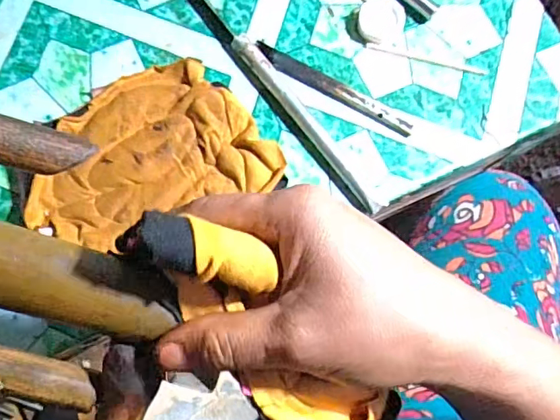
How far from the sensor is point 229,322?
0.608ft

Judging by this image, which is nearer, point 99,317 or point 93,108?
point 99,317

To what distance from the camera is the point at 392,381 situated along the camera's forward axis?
17.8 cm

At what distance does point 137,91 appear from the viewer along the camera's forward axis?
13.60 inches

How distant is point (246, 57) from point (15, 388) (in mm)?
257

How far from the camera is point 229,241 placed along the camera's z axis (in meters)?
0.183

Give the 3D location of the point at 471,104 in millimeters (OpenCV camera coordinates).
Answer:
(137, -75, 370)

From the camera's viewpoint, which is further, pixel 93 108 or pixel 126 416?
pixel 93 108

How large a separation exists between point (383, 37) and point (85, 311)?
29.1 centimetres

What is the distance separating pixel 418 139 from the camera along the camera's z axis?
14.13 inches

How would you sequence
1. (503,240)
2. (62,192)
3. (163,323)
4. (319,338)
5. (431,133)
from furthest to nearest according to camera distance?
(503,240) → (431,133) → (62,192) → (163,323) → (319,338)

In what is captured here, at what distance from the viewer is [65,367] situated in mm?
203

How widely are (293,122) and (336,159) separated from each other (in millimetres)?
42

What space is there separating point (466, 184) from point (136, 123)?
30.7 cm

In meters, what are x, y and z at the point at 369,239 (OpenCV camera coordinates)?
(0.033, 0.011, 0.191)

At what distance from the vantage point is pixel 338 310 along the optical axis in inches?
6.83

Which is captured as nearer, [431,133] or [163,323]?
[163,323]

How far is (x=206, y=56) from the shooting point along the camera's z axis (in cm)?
36.6

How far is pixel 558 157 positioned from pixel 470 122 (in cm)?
46.5

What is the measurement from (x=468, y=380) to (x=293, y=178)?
0.639ft

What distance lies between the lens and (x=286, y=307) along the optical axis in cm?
18.1

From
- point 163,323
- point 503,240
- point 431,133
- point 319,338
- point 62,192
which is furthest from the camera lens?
point 503,240

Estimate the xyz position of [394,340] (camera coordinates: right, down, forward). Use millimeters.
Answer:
(38, 44, 171)
